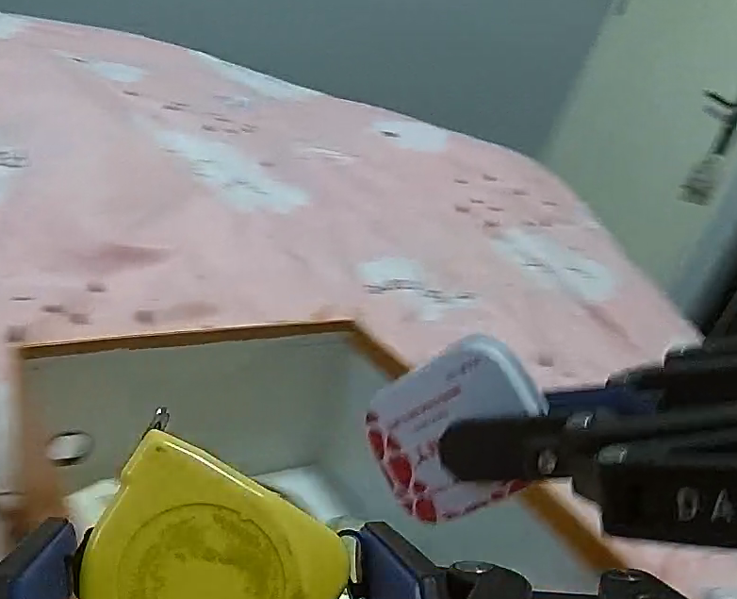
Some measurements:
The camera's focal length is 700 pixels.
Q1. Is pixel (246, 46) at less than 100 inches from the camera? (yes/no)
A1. yes

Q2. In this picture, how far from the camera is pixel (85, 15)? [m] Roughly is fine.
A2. 1.86 meters

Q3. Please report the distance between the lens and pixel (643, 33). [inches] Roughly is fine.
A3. 96 inches

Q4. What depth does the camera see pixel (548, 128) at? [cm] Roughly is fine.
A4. 278 centimeters

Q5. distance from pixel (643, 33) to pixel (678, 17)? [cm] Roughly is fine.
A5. 17 centimeters

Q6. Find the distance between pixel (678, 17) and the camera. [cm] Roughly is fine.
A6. 231 centimeters

